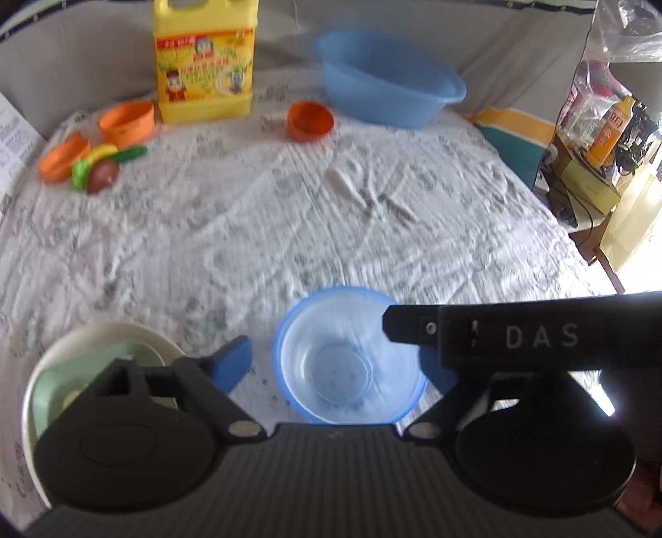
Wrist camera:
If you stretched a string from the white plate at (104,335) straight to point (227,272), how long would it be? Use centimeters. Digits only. 12.5
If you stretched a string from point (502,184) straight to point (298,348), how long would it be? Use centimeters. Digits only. 41.7
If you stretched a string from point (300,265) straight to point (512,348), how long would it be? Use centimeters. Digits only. 22.4
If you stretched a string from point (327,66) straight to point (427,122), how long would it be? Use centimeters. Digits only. 19.6
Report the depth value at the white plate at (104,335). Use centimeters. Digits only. 19.0
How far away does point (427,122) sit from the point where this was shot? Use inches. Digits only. 18.9
